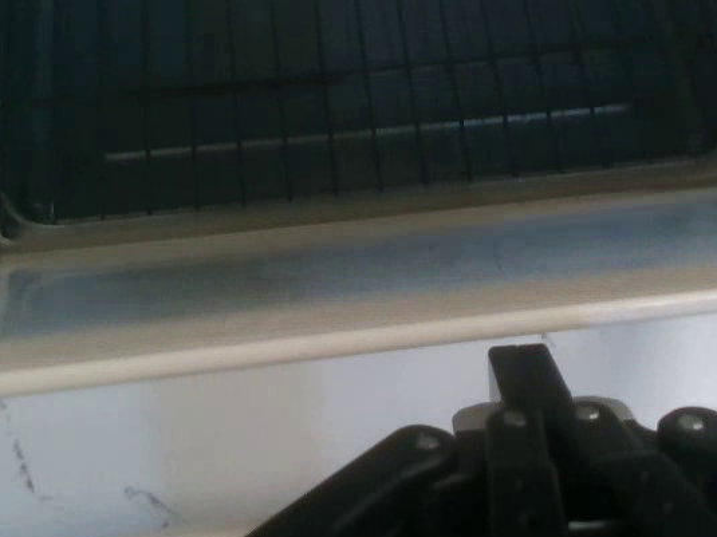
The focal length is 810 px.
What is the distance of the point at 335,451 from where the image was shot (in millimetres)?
405

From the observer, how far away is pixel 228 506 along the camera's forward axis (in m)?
0.401

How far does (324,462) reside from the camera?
0.405 meters

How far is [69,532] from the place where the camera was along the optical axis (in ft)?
1.297

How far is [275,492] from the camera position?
403 millimetres

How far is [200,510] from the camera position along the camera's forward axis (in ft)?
1.312
